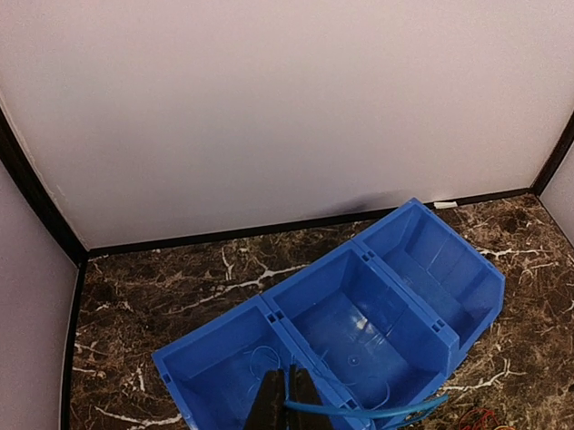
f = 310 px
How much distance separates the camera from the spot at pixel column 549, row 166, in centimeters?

65.6 centimeters.

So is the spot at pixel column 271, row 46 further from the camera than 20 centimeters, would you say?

Yes.

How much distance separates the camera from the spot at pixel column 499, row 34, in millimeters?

379 millimeters.

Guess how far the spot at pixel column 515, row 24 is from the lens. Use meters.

0.365 meters.

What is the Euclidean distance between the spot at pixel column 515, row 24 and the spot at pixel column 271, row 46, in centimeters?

42.8 centimeters.

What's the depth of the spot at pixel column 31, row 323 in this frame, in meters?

0.366 meters.

